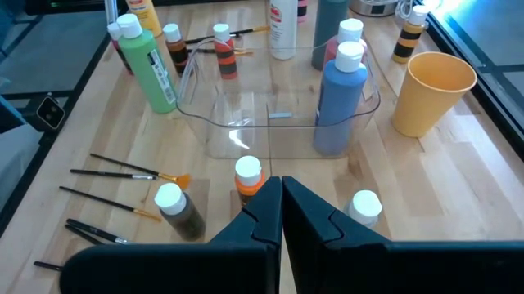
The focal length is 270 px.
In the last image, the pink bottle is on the right.
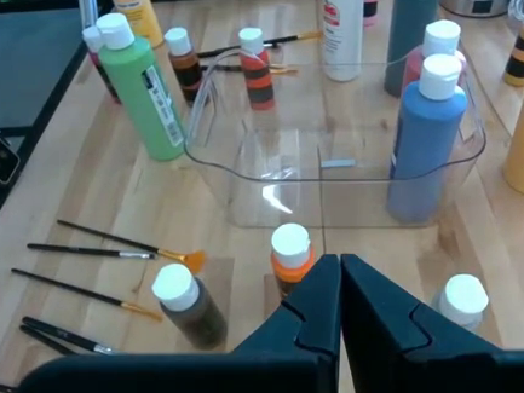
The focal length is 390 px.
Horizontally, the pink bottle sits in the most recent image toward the right.
